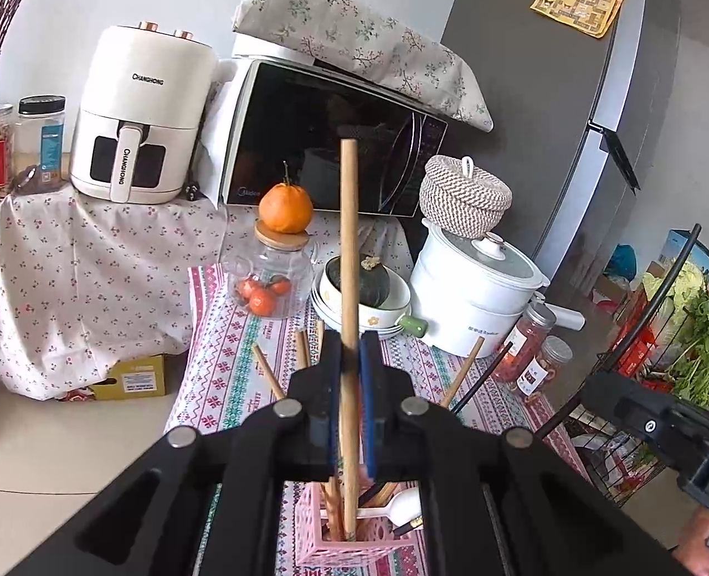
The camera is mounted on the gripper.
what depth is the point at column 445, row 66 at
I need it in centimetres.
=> 54.9 centimetres
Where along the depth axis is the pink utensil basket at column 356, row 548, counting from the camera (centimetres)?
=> 18.5 centimetres
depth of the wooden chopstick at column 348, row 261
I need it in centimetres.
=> 12.8 centimetres
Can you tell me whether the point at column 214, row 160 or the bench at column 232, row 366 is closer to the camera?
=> the bench at column 232, row 366
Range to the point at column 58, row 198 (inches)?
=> 14.8 inches
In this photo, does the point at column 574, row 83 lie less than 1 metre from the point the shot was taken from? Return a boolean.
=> true
